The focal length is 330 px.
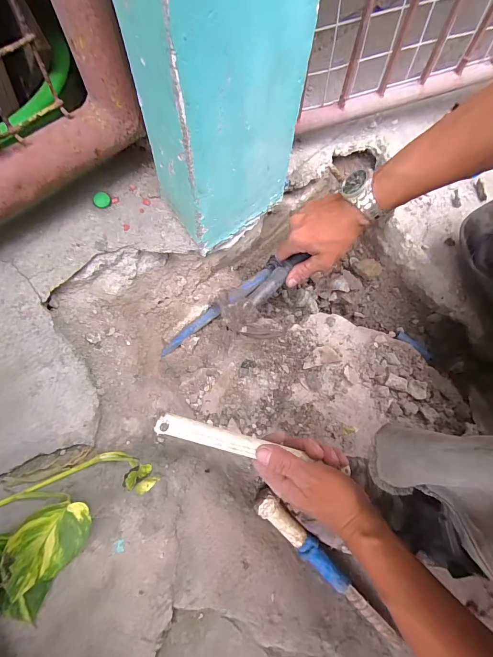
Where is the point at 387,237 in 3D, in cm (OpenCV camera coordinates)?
(25.3, -16.3, 59.5)

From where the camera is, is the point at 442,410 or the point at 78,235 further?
the point at 442,410

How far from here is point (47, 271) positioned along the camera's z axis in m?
0.384

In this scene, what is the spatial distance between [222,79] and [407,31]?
1.148 feet

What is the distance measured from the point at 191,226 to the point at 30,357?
24.0cm

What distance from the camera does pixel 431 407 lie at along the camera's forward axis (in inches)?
19.44

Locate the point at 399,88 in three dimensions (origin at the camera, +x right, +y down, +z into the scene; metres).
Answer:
(0.243, -0.381, 0.527)

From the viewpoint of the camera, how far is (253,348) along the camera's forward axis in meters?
0.505

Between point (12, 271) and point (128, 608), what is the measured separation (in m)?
0.373

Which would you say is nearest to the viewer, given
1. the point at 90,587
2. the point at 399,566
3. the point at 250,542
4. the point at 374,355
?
the point at 399,566

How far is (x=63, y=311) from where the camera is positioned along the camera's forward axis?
0.413 metres

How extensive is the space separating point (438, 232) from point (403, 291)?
0.114 m

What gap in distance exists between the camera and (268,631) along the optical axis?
344mm

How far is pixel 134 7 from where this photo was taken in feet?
0.778

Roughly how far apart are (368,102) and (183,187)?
362 mm

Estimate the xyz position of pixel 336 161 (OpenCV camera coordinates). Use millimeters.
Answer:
(171, -318, 633)

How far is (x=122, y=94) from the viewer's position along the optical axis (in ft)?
1.106

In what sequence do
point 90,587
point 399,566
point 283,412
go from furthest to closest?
1. point 283,412
2. point 90,587
3. point 399,566

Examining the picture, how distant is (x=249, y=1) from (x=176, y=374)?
0.424m

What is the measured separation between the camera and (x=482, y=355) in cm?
55.4

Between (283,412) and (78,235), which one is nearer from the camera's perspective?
(78,235)

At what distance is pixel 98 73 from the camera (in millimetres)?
314

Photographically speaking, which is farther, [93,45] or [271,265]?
[271,265]
